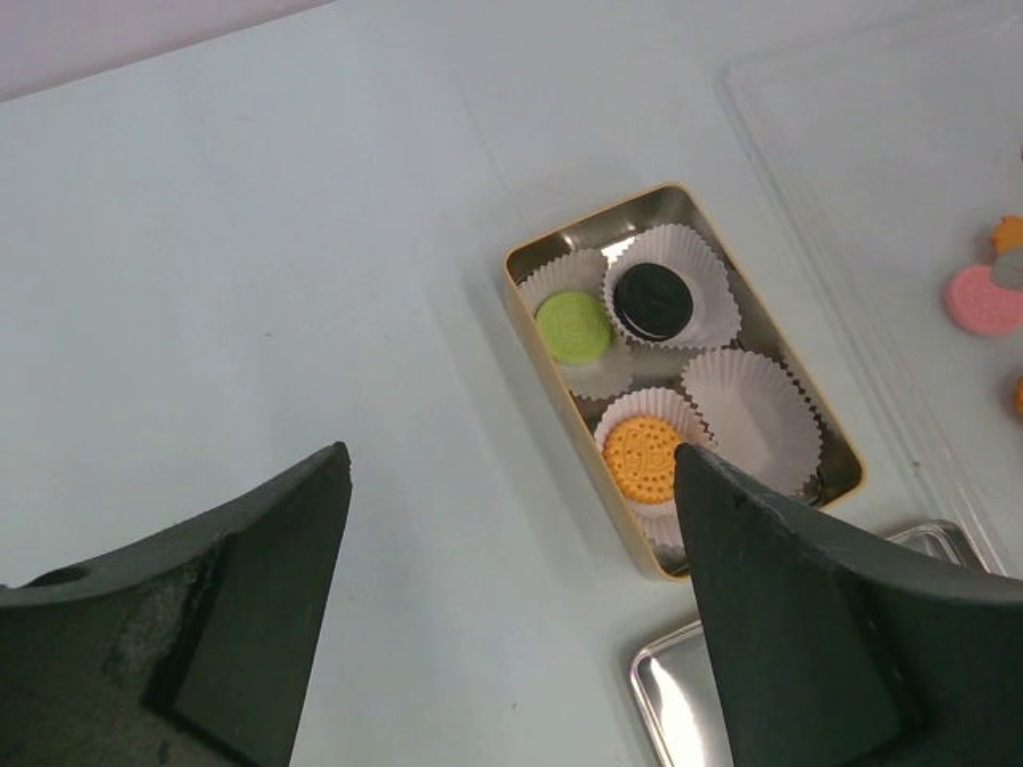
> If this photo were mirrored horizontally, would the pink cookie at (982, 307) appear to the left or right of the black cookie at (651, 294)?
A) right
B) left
B) left
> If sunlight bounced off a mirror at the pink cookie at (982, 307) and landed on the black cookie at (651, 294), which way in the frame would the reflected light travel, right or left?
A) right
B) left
B) left
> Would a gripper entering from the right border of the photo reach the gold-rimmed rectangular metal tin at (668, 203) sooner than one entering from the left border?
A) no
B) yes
B) yes
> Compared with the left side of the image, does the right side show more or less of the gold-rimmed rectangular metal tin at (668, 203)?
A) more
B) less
A) more
